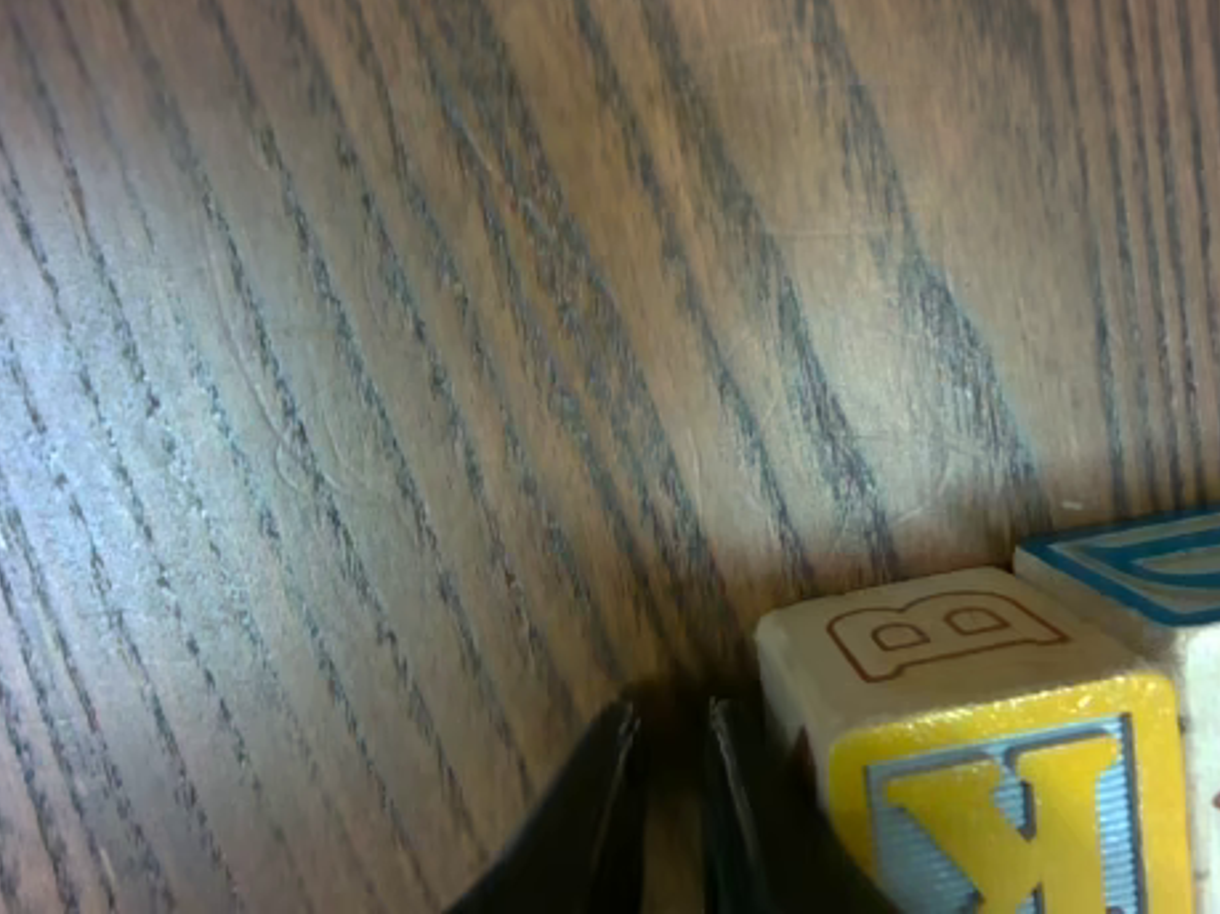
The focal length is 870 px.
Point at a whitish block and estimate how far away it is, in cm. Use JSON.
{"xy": [979, 718], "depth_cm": 7.0}
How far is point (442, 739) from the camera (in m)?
0.097
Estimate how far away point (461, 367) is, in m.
0.092
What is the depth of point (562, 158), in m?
0.090
